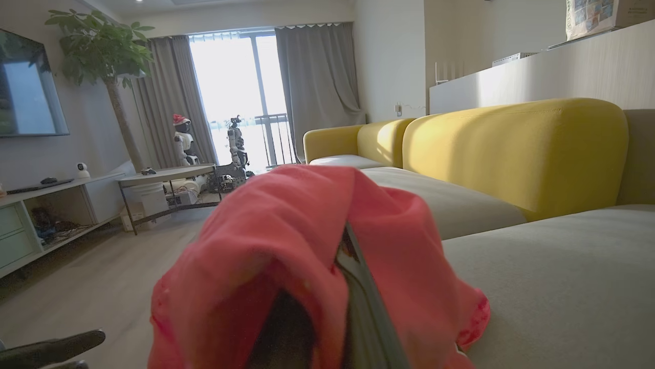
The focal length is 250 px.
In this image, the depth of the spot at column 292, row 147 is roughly 388 centimetres.
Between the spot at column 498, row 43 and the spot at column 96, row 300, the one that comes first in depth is the spot at column 96, row 300.
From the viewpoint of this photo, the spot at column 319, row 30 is 363 centimetres away.
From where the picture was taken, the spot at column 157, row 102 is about 336 centimetres away.
